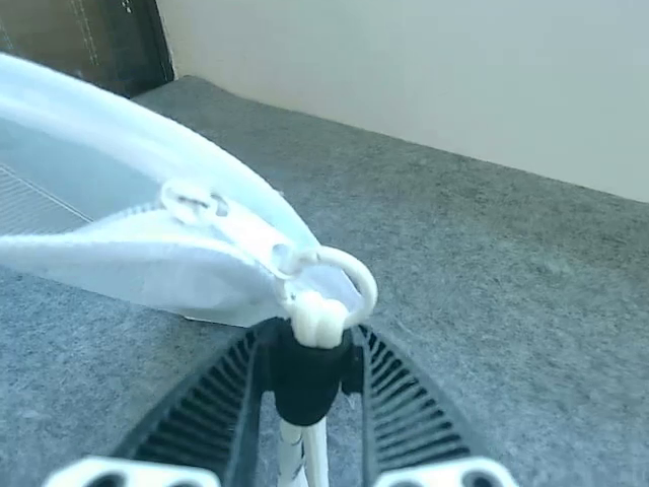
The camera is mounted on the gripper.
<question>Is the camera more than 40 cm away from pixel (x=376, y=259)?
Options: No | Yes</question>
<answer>No</answer>
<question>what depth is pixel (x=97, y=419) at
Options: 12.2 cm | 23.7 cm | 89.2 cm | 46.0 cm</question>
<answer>23.7 cm</answer>
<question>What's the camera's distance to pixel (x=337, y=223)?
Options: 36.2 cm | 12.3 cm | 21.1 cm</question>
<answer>36.2 cm</answer>
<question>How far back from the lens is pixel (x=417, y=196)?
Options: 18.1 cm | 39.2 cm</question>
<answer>39.2 cm</answer>
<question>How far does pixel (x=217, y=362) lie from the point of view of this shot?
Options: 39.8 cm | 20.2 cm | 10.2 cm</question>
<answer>10.2 cm</answer>
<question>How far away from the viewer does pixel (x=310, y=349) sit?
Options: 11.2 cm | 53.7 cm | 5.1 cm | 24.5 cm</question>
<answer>11.2 cm</answer>
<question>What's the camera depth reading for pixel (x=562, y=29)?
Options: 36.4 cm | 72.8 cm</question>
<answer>36.4 cm</answer>
